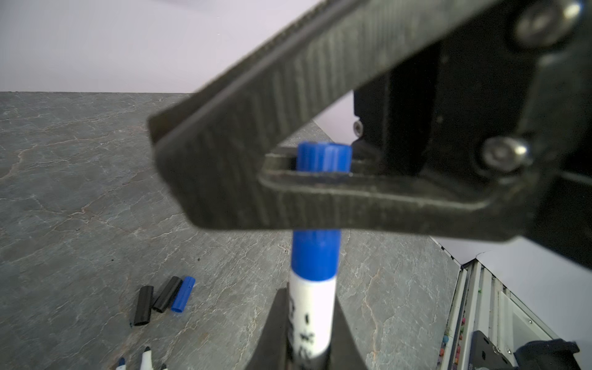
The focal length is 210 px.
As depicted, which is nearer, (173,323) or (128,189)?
(173,323)

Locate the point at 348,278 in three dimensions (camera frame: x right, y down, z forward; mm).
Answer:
(83, 155, 357)

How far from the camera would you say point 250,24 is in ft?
1.668

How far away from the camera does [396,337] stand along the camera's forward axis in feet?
1.063

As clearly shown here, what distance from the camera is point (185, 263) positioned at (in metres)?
0.272

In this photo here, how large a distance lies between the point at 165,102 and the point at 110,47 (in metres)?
0.113

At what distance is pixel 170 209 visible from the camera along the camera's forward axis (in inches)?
12.15

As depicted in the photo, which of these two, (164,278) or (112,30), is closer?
(164,278)

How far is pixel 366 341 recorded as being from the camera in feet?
0.987

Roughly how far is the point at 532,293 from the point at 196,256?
746 millimetres

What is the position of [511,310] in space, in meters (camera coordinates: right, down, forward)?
(0.486, 0.276, 0.477)

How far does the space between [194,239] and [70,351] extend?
139mm

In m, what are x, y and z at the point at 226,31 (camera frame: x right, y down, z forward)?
(-0.171, -0.326, 0.482)

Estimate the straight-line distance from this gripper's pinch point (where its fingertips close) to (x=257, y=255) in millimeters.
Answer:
239

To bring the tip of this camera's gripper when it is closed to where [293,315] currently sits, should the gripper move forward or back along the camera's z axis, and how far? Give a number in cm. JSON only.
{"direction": "back", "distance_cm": 3.5}

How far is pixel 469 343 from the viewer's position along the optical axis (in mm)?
374

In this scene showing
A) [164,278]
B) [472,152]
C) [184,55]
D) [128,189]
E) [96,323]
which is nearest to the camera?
[472,152]

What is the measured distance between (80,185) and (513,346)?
78.6 cm

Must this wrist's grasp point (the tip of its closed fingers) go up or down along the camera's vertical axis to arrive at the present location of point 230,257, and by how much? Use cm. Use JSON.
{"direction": "down", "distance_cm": 5.0}

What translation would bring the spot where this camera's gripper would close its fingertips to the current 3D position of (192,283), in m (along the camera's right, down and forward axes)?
(-0.130, 0.064, 0.159)

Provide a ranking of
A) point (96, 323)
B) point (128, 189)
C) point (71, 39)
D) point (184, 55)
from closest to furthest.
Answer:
point (96, 323), point (128, 189), point (71, 39), point (184, 55)

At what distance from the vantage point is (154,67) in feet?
1.421

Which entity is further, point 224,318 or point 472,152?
point 224,318

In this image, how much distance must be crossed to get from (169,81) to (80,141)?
0.717 feet

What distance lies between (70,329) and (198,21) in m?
0.503

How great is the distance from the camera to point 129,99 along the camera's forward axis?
0.418 meters

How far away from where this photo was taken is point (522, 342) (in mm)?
424
